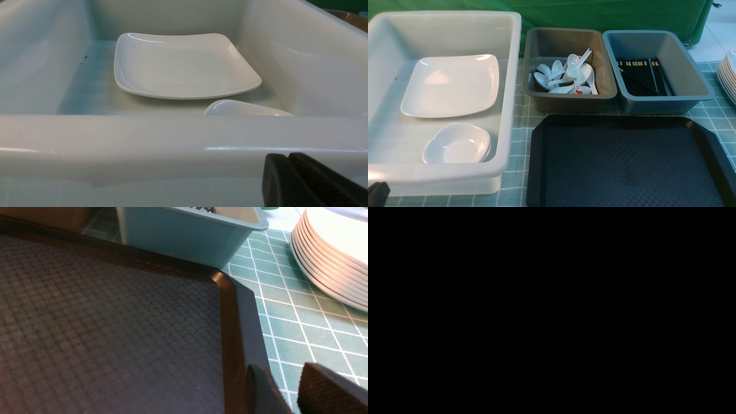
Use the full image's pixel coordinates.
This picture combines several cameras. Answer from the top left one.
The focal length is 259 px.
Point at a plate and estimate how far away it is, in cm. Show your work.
Location: (180, 66)
Edge pixels: (113, 66), (251, 67)
Span in the image = sqrt((251 - 113)^2 + (67 - 66)^2) = 138 px
Physical span ≈ 26.0 cm
Depth = focal length * physical span / span in the image = 259 * 26.0 / 138 = 48.8 cm
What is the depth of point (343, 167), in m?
0.13
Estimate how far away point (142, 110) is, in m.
0.38
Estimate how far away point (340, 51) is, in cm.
30.2
